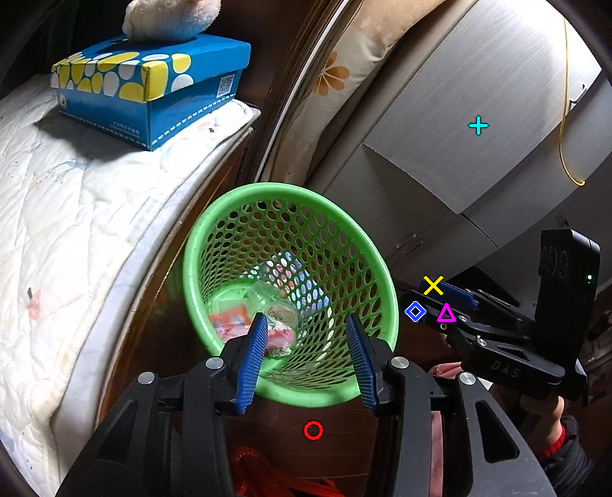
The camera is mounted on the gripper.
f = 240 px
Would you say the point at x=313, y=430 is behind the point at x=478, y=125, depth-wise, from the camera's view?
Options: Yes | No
Yes
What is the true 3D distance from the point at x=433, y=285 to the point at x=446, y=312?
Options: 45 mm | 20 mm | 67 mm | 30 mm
67 mm
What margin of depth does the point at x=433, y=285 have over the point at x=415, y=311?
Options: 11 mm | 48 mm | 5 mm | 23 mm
48 mm
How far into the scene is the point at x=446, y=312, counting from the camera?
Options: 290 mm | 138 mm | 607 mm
138 mm
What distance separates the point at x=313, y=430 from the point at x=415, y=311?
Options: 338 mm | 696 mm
696 mm
